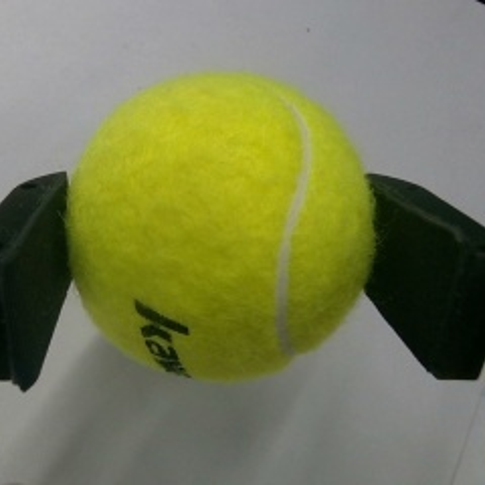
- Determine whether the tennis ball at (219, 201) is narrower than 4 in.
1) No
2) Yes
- 2
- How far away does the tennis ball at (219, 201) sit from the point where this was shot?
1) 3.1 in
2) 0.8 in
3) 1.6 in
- 1
